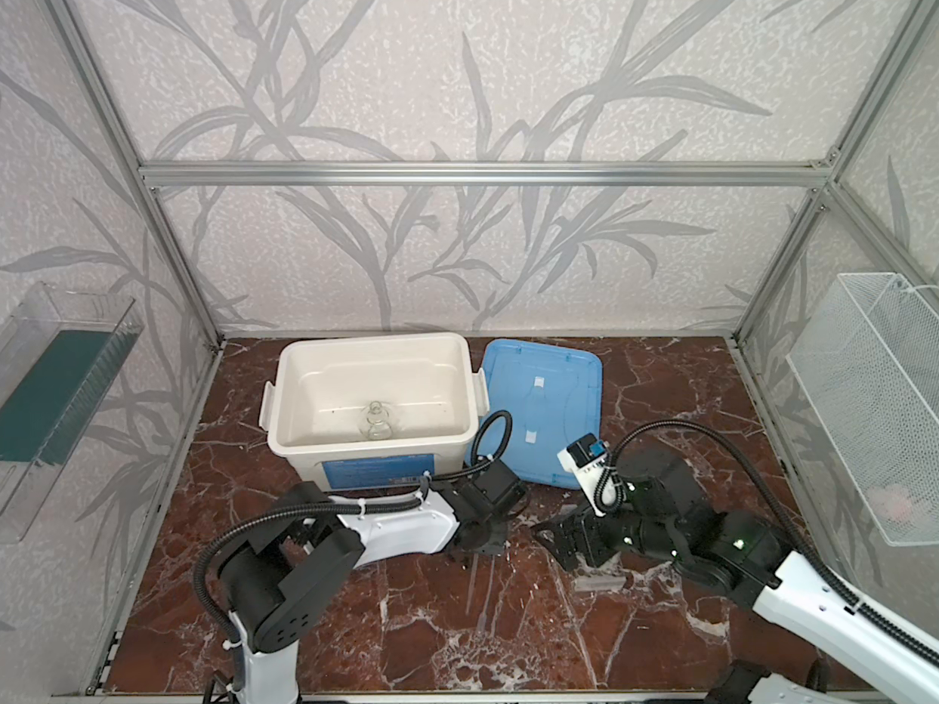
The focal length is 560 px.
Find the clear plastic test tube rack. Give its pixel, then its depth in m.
(600, 578), 0.864 m
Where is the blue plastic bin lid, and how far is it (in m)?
(494, 440), 1.051 m
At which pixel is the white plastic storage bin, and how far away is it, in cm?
(342, 412), 109.8 cm
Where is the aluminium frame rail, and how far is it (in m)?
(152, 174), 0.955 m
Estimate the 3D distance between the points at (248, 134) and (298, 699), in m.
0.853
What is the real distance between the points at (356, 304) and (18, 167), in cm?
61.7
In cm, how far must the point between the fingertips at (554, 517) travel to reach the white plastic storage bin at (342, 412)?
50.9
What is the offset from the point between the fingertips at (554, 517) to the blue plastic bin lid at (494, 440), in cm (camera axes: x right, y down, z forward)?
-6.0, -7.3, 29.5
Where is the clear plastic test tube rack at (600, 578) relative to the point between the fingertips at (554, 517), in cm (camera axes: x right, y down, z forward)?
9.2, 12.1, 10.8
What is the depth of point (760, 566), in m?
0.507
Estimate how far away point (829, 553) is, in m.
0.961
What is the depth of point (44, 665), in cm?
77.3
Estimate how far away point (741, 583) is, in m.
0.516
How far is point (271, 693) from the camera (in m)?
0.605
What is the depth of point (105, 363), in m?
0.697
